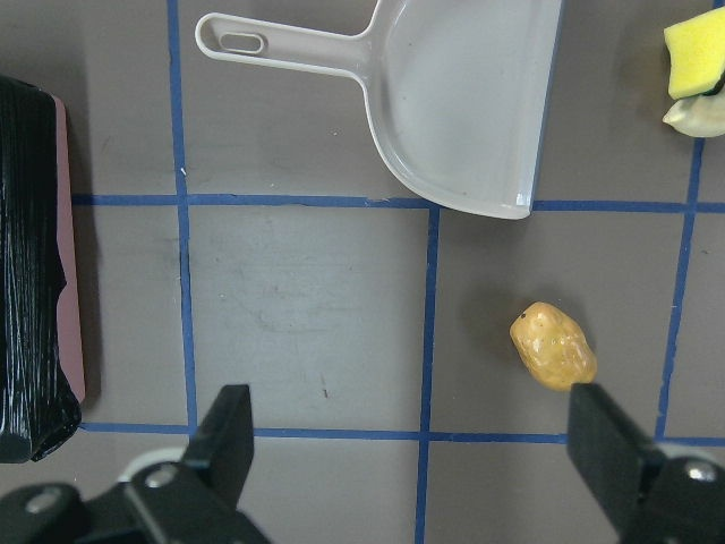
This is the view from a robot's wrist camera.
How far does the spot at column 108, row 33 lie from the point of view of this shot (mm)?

It's about 476 mm away.

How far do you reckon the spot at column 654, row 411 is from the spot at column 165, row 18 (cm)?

My estimate is 59.9 cm.

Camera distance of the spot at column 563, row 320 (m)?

The depth is 0.474 m.

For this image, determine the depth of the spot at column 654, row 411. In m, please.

Estimated at 0.533 m.

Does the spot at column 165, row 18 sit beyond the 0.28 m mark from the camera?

Yes

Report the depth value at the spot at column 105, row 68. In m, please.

About 0.482 m from the camera.

